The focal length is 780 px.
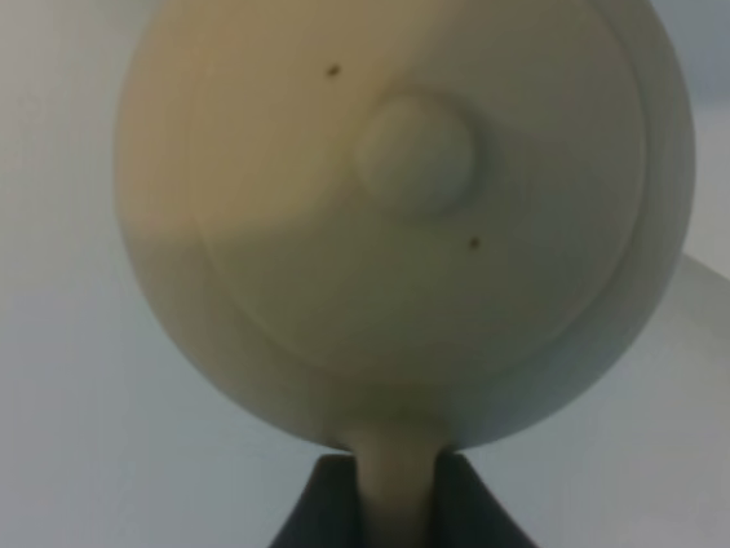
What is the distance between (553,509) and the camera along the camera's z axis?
12.32 inches

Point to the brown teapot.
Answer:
(402, 199)

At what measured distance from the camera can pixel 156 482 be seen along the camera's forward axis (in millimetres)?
270

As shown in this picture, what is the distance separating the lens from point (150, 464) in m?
0.268

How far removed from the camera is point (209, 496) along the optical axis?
27.5 centimetres

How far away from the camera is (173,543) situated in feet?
0.914
